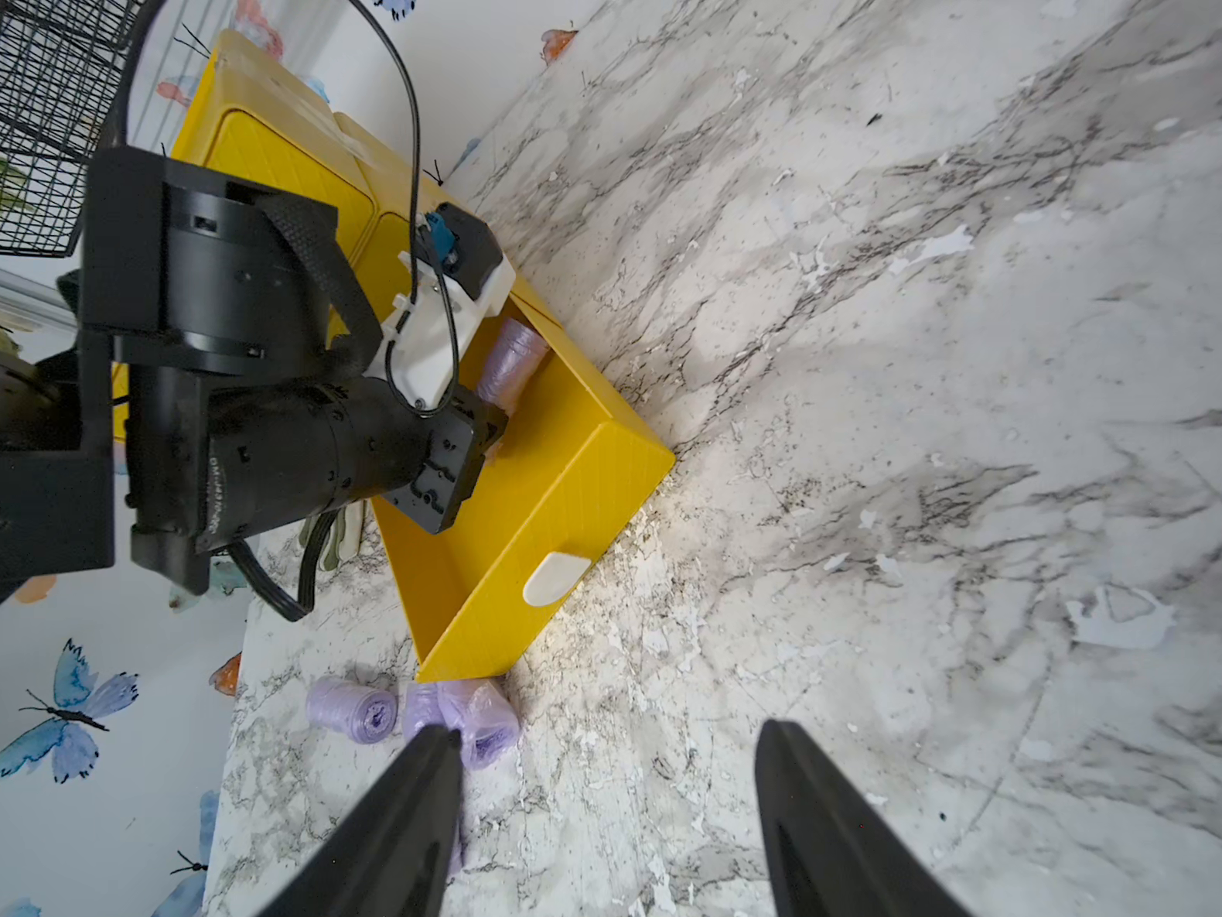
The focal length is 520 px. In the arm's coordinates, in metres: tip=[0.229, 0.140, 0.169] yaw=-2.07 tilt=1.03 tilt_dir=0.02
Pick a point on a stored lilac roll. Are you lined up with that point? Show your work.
Stored lilac roll: at (479, 710)
Where the gripper would land if lowered straight down: (854, 719)
Gap right in the image ≈ -0.197 m
Gap up in the image ≈ -0.002 m
Image right, in the arm's axes = (cos(yaw), sin(yaw)) = (cos(-2.07), sin(-2.07)) = (-0.479, -0.878)
Image up, in the arm's axes = (-sin(yaw), cos(yaw)) = (0.878, -0.479)
Move = gap right × image right + gap up × image up = -0.197 × (-0.479, -0.878) + (-0.002) × (0.878, -0.479) = (0.093, 0.174) m
Target = tip + move = (0.229, 0.140) + (0.093, 0.174) = (0.322, 0.314) m
Length of the move = √(0.093² + 0.174²) = 0.197 m
Lined up (within 0.02 m)? 0.197 ≥ 0.02, so no
